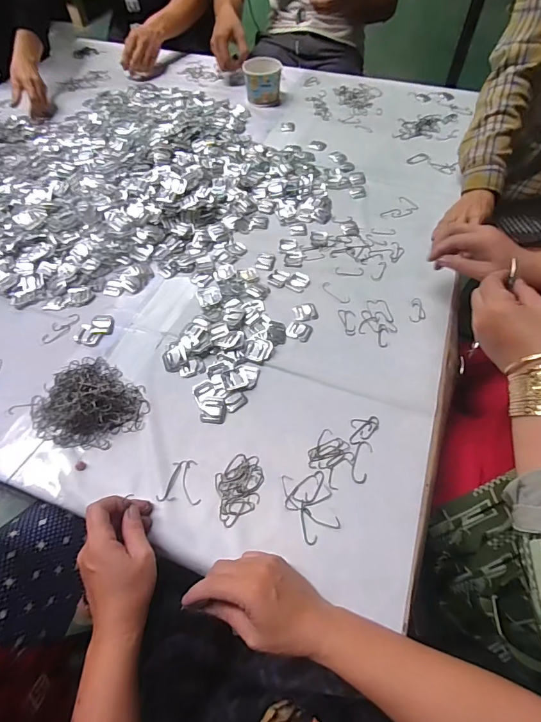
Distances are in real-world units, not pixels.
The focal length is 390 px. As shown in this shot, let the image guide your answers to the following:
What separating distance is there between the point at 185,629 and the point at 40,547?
0.269 metres

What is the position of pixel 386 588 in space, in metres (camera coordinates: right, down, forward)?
(0.115, 0.226, 0.389)

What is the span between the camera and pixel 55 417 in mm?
475

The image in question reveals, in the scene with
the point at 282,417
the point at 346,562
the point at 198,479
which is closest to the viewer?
the point at 346,562

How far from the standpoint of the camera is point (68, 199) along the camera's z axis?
74.2 cm

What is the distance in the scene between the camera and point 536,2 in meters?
0.676

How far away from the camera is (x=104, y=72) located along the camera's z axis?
113.4 centimetres

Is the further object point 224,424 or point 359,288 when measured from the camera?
point 359,288

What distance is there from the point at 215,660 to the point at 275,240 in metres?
0.653

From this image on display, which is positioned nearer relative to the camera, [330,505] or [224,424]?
[330,505]

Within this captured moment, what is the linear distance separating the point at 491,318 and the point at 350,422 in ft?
0.661

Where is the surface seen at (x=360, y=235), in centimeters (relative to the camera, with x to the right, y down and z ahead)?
(16.2, -22.6, 70.2)

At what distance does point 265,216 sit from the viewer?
2.410 feet

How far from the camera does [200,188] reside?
72.5 cm

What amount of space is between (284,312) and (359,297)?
0.123 meters

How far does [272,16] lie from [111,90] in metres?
0.677

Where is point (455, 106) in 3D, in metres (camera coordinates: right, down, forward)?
(0.460, -0.634, 0.973)

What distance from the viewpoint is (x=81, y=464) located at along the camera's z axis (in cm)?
47.0

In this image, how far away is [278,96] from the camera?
98.9 centimetres

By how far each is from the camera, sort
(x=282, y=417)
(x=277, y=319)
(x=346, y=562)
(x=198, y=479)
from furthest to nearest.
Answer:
(x=277, y=319) > (x=282, y=417) > (x=198, y=479) > (x=346, y=562)

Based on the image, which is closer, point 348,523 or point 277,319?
point 348,523

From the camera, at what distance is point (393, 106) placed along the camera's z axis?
3.201ft

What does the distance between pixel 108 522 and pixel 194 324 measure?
29.2cm
